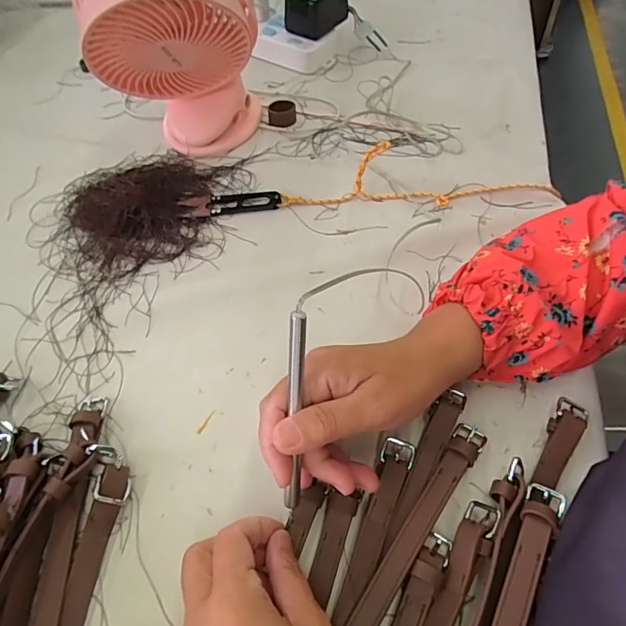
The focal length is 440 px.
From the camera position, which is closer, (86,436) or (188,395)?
(86,436)

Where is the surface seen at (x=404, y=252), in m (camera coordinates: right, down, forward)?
(0.080, -0.053, 0.385)

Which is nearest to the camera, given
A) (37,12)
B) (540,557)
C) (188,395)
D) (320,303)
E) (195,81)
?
(540,557)

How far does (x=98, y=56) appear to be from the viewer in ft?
1.162

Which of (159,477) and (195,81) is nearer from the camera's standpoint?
(159,477)

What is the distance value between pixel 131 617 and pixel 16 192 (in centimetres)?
39.9

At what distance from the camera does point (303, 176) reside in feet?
1.465

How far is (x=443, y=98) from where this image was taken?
51.8 centimetres

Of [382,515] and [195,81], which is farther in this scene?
[195,81]

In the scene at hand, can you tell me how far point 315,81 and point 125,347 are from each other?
0.388 meters

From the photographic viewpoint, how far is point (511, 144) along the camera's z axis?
47.2cm

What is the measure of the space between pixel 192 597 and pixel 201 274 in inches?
9.77

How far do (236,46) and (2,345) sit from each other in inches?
12.62

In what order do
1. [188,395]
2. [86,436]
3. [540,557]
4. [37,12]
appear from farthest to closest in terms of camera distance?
1. [37,12]
2. [188,395]
3. [86,436]
4. [540,557]

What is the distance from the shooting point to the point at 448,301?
1.031ft

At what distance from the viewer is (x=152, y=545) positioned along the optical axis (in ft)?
0.932

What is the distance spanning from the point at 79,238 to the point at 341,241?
0.245 meters

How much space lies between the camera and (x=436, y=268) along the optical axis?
0.394 meters

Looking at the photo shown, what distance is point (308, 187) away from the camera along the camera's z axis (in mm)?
440

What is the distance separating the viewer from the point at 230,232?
418mm

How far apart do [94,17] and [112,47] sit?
3.1cm

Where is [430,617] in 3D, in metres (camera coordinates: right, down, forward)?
(0.067, 0.174, 0.253)

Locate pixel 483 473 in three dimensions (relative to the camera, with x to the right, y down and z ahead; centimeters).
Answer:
(11.7, 11.0, 30.3)
